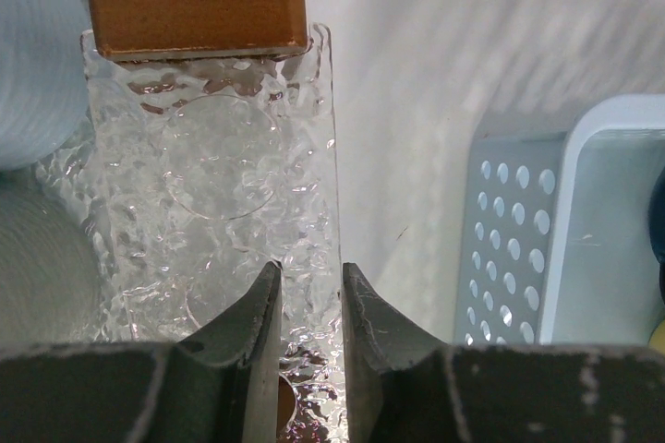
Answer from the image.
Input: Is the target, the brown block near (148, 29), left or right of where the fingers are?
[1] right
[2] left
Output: 2
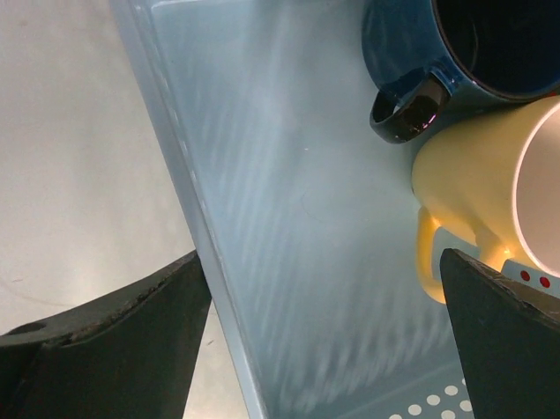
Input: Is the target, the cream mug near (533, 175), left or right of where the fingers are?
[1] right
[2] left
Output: 1
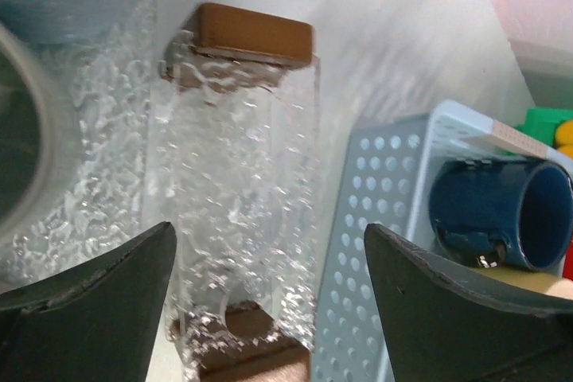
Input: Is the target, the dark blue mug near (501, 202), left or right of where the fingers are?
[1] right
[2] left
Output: 1
